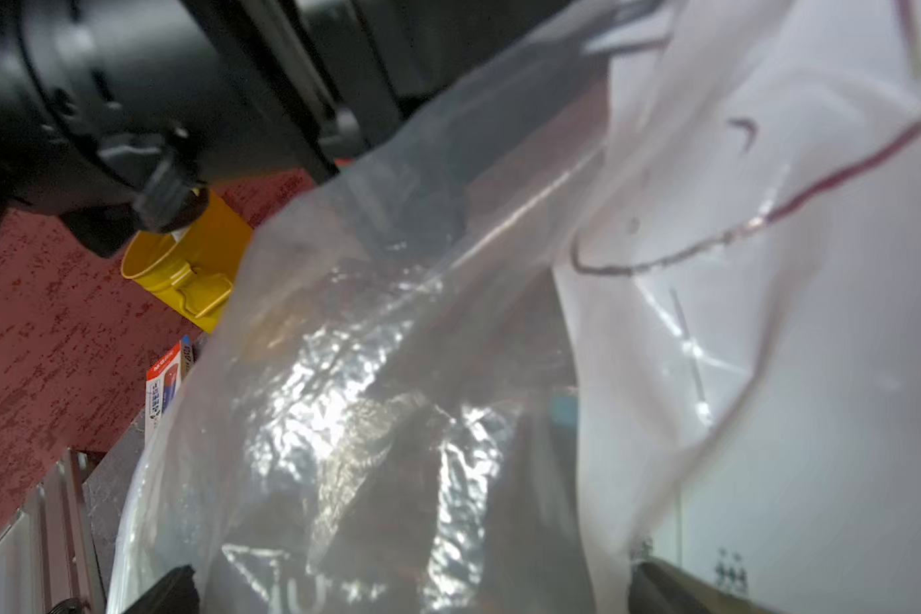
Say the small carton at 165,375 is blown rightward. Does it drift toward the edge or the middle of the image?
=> the middle
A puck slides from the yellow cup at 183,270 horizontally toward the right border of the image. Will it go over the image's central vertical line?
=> yes
